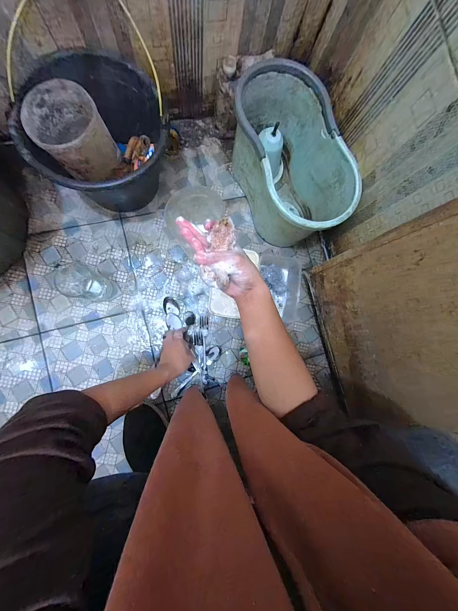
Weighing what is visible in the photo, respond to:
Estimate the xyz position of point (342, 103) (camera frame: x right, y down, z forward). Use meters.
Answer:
(0.249, -0.444, 0.517)

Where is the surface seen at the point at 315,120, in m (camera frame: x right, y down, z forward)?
(0.201, -0.433, 0.549)

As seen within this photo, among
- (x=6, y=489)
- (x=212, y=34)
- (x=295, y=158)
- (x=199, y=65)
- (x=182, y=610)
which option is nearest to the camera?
(x=182, y=610)

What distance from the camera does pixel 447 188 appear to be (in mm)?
362

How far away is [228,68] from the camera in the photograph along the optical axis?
0.519 meters

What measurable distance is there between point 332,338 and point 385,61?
0.540 m

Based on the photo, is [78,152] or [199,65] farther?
[199,65]

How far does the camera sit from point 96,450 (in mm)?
573

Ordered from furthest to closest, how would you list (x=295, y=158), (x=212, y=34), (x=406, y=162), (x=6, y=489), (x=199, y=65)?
(x=295, y=158), (x=199, y=65), (x=212, y=34), (x=406, y=162), (x=6, y=489)

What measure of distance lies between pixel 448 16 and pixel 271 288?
50.4cm

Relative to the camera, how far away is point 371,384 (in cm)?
49.6

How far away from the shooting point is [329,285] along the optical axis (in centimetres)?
54.9

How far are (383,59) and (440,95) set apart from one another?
0.144 meters

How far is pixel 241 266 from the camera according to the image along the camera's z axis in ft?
1.072

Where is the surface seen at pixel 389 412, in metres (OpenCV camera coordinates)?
(0.318, 0.212, 0.466)

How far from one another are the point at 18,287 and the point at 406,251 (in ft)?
2.652

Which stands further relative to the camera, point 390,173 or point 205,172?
point 205,172

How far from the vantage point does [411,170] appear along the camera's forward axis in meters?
0.408

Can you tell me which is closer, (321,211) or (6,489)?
(6,489)

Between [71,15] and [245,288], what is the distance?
0.572m

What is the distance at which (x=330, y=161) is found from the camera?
554mm

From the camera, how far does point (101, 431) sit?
0.308 m

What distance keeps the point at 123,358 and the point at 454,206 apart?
0.667m
